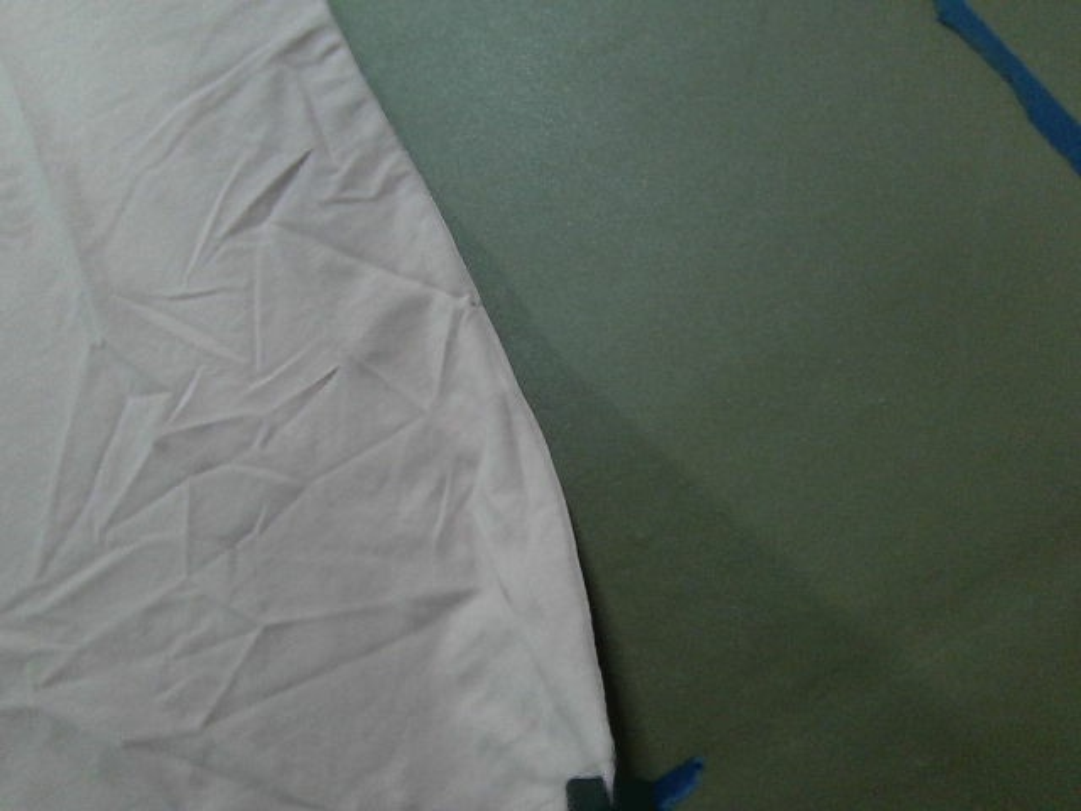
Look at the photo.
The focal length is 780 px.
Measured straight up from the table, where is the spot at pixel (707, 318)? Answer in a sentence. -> It's 0.0 cm up.
